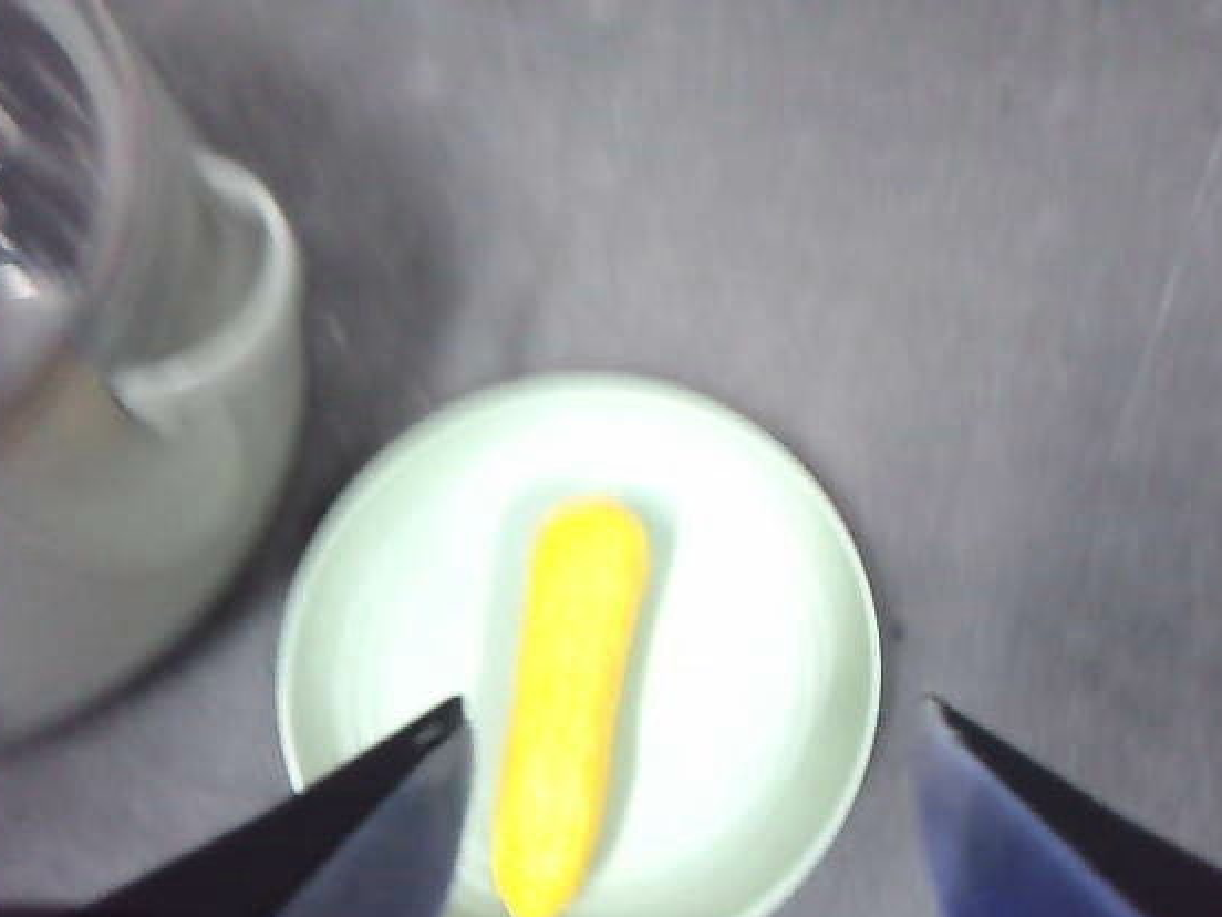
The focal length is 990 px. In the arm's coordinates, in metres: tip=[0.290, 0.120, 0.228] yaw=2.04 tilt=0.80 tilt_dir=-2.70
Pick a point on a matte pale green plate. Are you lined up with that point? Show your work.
Matte pale green plate: pixel (749, 709)
Spot straight below the gripper: (668, 875)
Offset right in the image ~ 0.027 m
Offset up in the image ~ 0.055 m
Image right, in the arm's axes = (cos(yaw), sin(yaw)) = (cos(2.04), sin(2.04)) = (-0.452, 0.892)
Image up, in the arm's axes = (-sin(yaw), cos(yaw)) = (-0.892, -0.452)
Move = offset right * image right + offset up * image up = 0.027 * (-0.452, 0.892) + 0.055 * (-0.892, -0.452) = (-0.061, -0.001) m
Target = tip + move = (0.290, 0.120) + (-0.061, -0.001) = (0.229, 0.119) m
Distance to move = sqrt((-0.061)**2 + (-0.001)**2) = 0.061 m
Lined up (within 0.02 m)? 0.061 >= 0.02, so no
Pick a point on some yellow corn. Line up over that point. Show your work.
Yellow corn: pixel (592, 543)
Spot straight below the gripper: (668, 875)
Offset right in the image ~ -0.029 m
Offset up in the image ~ 0.101 m
Image right, in the arm's axes = (cos(yaw), sin(yaw)) = (cos(2.04), sin(2.04)) = (-0.452, 0.892)
Image up, in the arm's axes = (-sin(yaw), cos(yaw)) = (-0.892, -0.452)
Move = offset right * image right + offset up * image up = -0.029 * (-0.452, 0.892) + 0.101 * (-0.892, -0.452) = (-0.077, -0.072) m
Target = tip + move = (0.290, 0.120) + (-0.077, -0.072) = (0.213, 0.048) m
Distance to move = sqrt((-0.077)**2 + (-0.072)**2) = 0.105 m
Lined up to begin with (within 0.02 m)? 0.105 >= 0.02, so no
